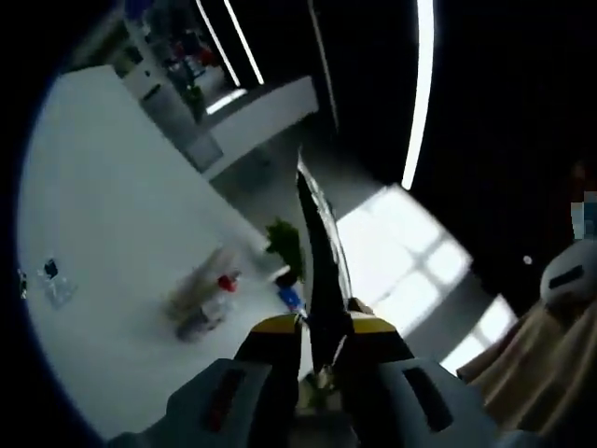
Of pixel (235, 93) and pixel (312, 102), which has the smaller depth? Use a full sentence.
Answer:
In the depth comparison of pixel (235, 93) and pixel (312, 102), the closer one is pixel (312, 102).
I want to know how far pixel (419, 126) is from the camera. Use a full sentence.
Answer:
The camera depth at pixel (419, 126) is 5.1 feet.
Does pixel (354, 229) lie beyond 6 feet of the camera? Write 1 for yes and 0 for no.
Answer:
1
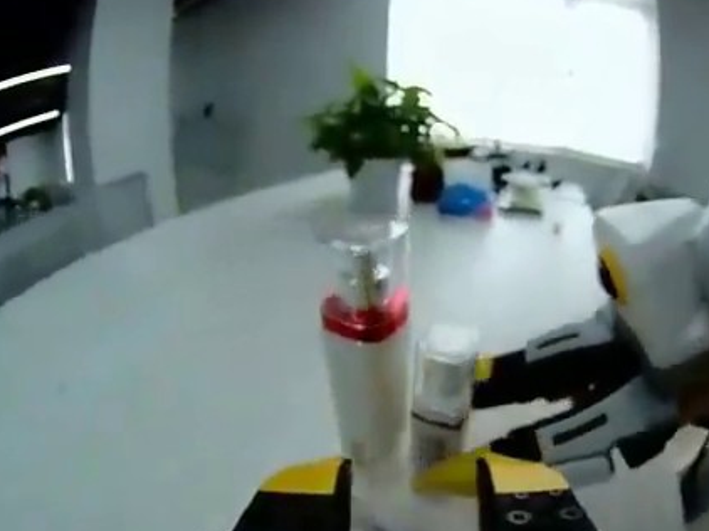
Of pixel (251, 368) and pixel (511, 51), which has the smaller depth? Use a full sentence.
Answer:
In the depth comparison of pixel (251, 368) and pixel (511, 51), the closer one is pixel (251, 368).
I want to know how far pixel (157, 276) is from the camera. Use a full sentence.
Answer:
The camera depth at pixel (157, 276) is 1.9 feet.
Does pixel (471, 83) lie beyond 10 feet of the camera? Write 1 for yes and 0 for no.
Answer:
0
